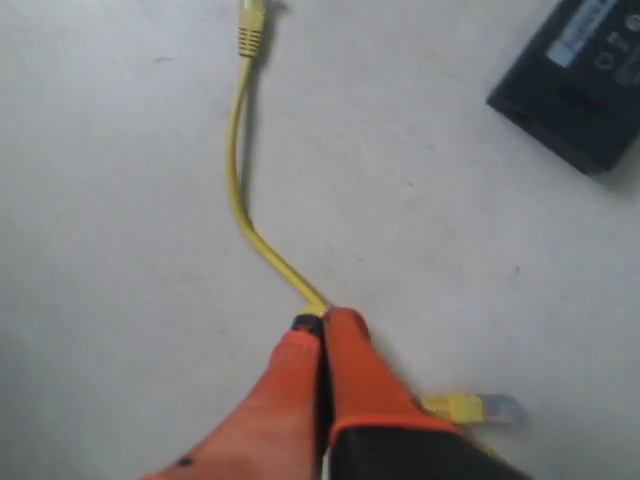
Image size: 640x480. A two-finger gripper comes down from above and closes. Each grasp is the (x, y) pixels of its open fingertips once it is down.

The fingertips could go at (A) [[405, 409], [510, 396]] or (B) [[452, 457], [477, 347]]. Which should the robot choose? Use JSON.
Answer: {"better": "B", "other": "slips"}

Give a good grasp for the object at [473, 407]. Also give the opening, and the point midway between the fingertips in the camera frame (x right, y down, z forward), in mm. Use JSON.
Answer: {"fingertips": [[449, 437], [464, 363]], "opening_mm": 34, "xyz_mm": [61, 80, 219]}

